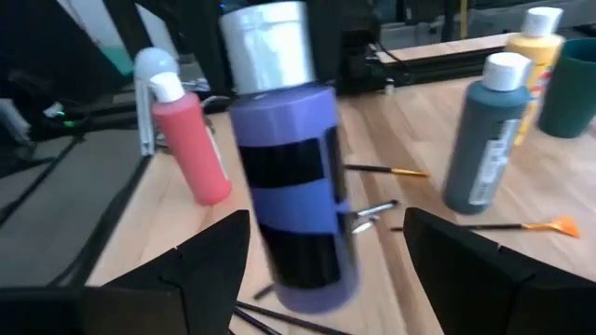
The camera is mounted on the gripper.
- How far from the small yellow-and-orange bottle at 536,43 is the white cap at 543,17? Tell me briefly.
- Estimated: 1.0 inches.
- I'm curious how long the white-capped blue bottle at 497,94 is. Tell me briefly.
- Estimated 6.5 inches.
